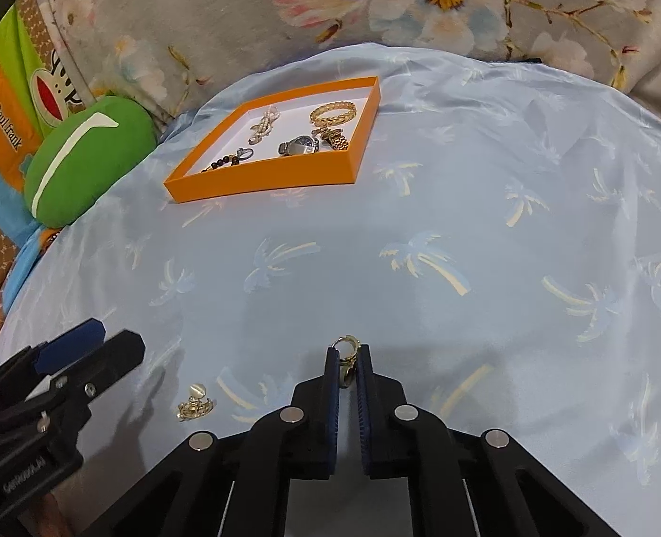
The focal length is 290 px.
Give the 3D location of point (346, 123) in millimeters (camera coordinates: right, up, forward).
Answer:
(16, 163, 302)

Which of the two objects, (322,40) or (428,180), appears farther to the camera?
(322,40)

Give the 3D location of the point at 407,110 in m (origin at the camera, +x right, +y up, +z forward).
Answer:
(0.090, 0.192, 0.309)

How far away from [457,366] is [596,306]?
88 mm

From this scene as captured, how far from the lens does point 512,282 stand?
13.2cm

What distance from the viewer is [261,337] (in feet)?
0.481

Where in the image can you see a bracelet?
(333, 112)

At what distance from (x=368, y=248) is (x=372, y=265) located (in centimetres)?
1.4

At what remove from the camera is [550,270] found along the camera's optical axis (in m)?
0.129

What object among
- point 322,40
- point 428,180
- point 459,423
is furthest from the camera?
point 322,40

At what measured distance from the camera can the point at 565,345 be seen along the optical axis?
100 millimetres

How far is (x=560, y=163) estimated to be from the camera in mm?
189

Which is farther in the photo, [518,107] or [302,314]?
[518,107]

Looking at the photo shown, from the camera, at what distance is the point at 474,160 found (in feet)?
0.699

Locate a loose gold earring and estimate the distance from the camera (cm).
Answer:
(196, 405), 12.5 cm

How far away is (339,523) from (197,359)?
11.1cm

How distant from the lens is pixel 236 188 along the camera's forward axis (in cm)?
25.6

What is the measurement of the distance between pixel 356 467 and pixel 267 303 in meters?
0.099

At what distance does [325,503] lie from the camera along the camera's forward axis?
0.086 meters

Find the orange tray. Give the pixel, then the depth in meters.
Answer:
[261,177], 0.240 meters

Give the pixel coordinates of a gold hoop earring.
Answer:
(347, 346)

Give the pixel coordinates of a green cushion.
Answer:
[86,161]
